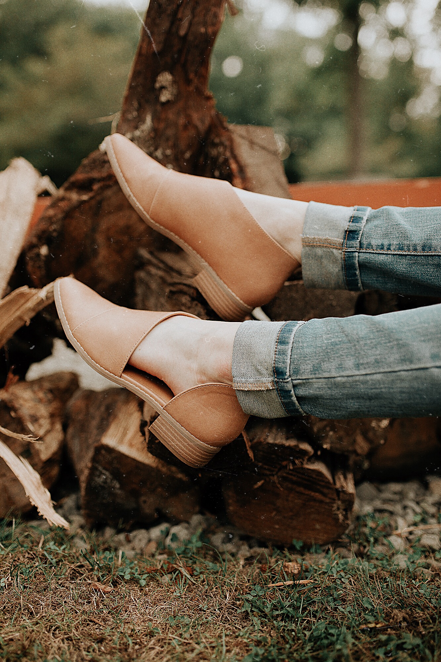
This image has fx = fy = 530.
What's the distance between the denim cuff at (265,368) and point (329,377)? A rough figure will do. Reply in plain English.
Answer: ~6 centimeters
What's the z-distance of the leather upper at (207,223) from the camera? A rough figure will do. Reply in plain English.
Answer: Estimated at 63 centimeters.
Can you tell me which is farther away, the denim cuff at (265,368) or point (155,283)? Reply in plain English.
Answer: That would be point (155,283).
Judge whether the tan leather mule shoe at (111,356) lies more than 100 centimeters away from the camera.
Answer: no
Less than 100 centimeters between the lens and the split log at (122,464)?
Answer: yes
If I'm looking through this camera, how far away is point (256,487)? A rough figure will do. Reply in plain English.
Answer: Roughly 63 centimeters from the viewpoint.
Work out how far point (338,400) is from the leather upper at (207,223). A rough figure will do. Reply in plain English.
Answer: The distance is about 28 centimeters.
